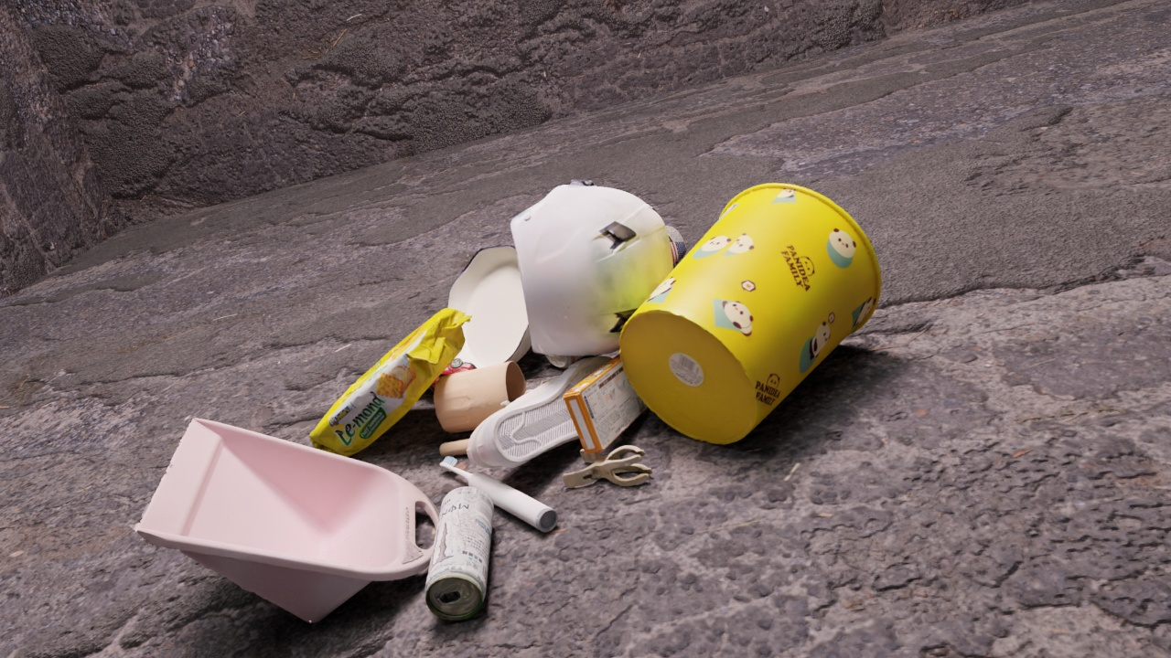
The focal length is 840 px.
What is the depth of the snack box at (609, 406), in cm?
100.4
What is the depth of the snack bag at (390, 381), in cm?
115.2
